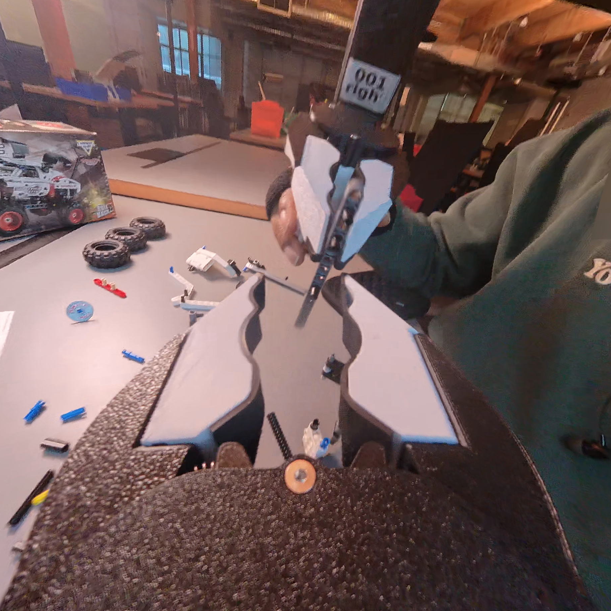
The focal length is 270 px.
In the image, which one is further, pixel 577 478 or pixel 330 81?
pixel 330 81

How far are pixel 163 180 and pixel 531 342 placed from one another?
2.593 ft

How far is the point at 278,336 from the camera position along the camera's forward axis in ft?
1.115

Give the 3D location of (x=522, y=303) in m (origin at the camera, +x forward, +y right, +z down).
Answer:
(0.259, 0.210, -0.002)

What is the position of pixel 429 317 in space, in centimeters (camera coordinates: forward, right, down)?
(42.5, 19.8, 1.9)

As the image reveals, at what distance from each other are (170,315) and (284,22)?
6.705 meters

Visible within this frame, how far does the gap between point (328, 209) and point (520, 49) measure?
294.36 inches

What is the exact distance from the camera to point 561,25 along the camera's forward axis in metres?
4.161

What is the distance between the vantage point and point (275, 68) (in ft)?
16.420

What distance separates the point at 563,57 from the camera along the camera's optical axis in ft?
14.992

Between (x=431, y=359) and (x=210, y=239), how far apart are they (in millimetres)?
523

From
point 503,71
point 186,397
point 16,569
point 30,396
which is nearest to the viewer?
point 186,397

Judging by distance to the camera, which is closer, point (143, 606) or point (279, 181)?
point (143, 606)

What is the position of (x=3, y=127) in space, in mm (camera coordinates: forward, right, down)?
(371, -409, -241)

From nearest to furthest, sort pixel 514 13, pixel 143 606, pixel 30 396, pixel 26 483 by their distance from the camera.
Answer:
pixel 143 606
pixel 26 483
pixel 30 396
pixel 514 13

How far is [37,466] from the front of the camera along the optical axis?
0.620ft

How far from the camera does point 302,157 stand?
0.170 m

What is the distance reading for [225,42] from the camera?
189.21 inches

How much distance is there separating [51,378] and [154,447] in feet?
0.880

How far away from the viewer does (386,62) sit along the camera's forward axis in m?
0.185

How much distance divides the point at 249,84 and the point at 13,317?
20.481 feet

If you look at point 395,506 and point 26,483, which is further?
point 26,483

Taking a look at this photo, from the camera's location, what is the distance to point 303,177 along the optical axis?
0.529 ft
